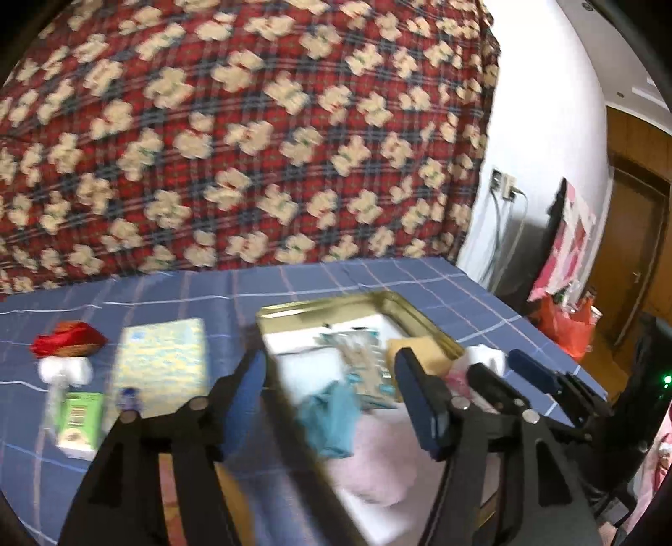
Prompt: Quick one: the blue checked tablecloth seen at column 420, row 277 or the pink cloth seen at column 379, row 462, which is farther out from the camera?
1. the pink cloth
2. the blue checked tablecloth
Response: 2. the blue checked tablecloth

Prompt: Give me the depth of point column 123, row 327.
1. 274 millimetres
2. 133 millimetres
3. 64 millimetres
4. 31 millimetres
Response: 1. 274 millimetres

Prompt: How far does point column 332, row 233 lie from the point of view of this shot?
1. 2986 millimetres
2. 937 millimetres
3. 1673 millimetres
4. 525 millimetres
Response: 4. 525 millimetres

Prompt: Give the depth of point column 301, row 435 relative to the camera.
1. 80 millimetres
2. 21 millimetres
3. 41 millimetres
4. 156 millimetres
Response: 4. 156 millimetres

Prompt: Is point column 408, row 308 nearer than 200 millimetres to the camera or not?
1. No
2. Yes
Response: 1. No

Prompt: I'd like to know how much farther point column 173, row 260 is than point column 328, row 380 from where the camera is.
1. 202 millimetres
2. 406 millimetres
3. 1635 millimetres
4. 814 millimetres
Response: 1. 202 millimetres

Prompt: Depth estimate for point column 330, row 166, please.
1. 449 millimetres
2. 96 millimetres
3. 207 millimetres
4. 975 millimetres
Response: 1. 449 millimetres

